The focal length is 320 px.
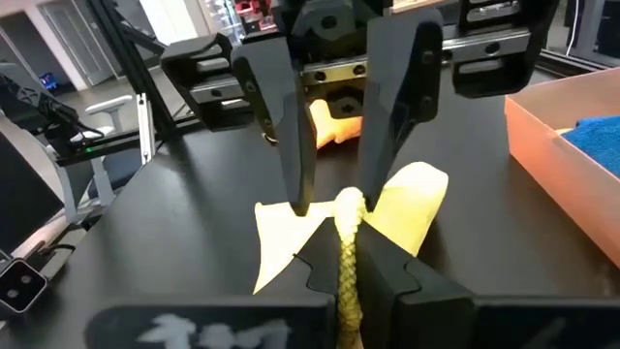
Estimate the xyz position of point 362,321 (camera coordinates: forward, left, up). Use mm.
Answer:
(82, -14, -38)

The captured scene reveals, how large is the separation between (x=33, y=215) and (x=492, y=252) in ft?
9.538

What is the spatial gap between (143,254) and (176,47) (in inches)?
11.04

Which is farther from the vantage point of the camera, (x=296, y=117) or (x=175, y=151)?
(x=175, y=151)

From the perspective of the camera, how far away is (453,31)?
5.92 inches

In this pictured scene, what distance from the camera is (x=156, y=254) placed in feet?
1.165

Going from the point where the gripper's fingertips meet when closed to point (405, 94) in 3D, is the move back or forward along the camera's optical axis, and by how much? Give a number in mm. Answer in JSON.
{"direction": "forward", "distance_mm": 26}

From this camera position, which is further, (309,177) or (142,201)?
(142,201)

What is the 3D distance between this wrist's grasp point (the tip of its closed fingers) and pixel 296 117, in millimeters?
51

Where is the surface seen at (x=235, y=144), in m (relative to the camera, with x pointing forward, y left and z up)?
(0.561, 0.134, 0.056)

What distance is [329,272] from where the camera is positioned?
66 mm

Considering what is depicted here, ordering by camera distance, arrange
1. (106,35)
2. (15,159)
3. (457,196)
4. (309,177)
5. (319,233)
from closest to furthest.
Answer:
(319,233) < (309,177) < (457,196) < (106,35) < (15,159)

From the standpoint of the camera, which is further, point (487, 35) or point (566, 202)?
point (566, 202)

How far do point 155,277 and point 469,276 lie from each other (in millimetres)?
296

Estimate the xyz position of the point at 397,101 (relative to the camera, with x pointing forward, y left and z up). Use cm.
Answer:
(12.7, -3.5, 3.0)

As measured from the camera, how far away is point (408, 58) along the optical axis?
12.7 cm

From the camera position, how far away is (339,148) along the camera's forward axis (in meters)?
0.457

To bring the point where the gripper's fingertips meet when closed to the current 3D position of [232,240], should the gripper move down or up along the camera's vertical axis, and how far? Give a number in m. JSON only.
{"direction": "down", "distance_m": 0.052}

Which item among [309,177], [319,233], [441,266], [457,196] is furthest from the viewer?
[457,196]

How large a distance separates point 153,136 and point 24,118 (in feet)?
0.945

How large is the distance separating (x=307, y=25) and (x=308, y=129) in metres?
0.052

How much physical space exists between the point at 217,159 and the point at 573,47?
9.365 feet

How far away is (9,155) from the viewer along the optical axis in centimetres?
214.3

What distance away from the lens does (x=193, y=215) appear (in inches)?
15.88

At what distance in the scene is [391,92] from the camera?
124 millimetres

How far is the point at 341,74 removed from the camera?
164 millimetres

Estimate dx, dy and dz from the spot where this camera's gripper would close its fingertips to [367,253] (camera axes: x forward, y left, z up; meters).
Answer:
(-0.032, -0.003, 0.000)
